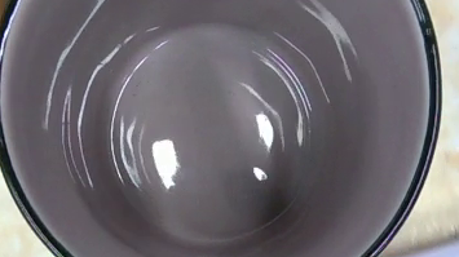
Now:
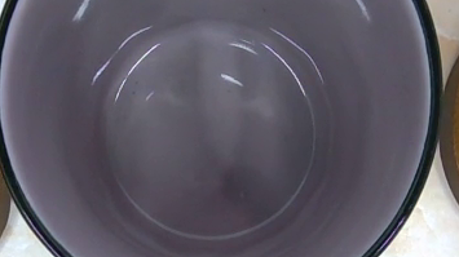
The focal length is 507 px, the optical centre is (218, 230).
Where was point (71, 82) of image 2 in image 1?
moved
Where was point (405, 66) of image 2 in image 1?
moved
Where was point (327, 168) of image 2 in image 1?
moved
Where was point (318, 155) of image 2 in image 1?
moved
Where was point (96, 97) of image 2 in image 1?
moved
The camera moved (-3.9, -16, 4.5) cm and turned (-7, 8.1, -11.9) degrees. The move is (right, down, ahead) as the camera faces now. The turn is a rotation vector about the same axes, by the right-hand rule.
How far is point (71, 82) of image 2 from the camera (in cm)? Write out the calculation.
Same point in image 1: it moved, so can't triangulate
Depth ≈ 11.8 cm
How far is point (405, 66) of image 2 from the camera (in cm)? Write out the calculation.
Same point in image 1: it moved, so can't triangulate
Depth ≈ 10.2 cm
